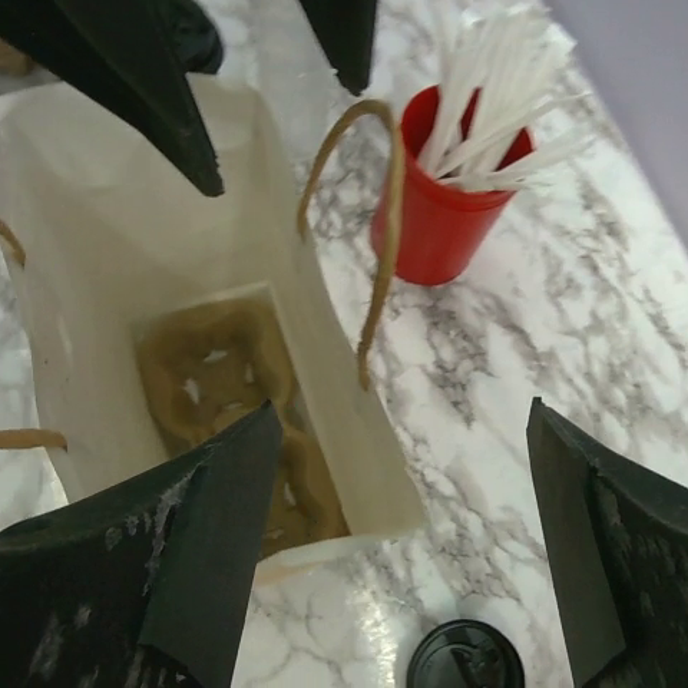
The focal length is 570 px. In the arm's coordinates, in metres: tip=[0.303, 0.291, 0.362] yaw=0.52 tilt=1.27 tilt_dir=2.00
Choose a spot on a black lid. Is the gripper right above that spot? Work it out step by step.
Black lid: at (465, 652)
Going straight down, the gripper lands at: (308, 524)
Error right in the picture ≈ 0.127 m
Error up in the picture ≈ -0.094 m
Picture right, in the arm's axes = (cos(yaw), sin(yaw)) = (cos(0.52), sin(0.52)) = (0.868, 0.497)
Picture up, in the arm's axes = (-sin(yaw), cos(yaw)) = (-0.497, 0.868)
Move = error right × picture right + error up × picture up = 0.127 × (0.868, 0.497) + (-0.094) × (-0.497, 0.868) = (0.157, -0.018) m
New position = tip + move = (0.303, 0.291) + (0.157, -0.018) = (0.460, 0.273) m
Length of the move = √(0.157² + (-0.018)²) = 0.158 m
Lined up (within 0.02 m)? 0.158 ≥ 0.02, so no
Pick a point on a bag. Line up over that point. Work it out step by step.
Bag: at (121, 254)
Going straight down, the gripper lands at: (308, 524)
Error right in the picture ≈ -0.131 m
Error up in the picture ≈ 0.143 m
Picture right, in the arm's axes = (cos(yaw), sin(yaw)) = (cos(0.52), sin(0.52)) = (0.868, 0.497)
Picture up, in the arm's axes = (-sin(yaw), cos(yaw)) = (-0.497, 0.868)
Move = error right × picture right + error up × picture up = -0.131 × (0.868, 0.497) + 0.143 × (-0.497, 0.868) = (-0.185, 0.059) m
New position = tip + move = (0.303, 0.291) + (-0.185, 0.059) = (0.118, 0.350) m
Length of the move = √((-0.185)² + 0.059²) = 0.194 m
Lined up to begin with (within 0.02 m)? 0.194 ≥ 0.02, so no
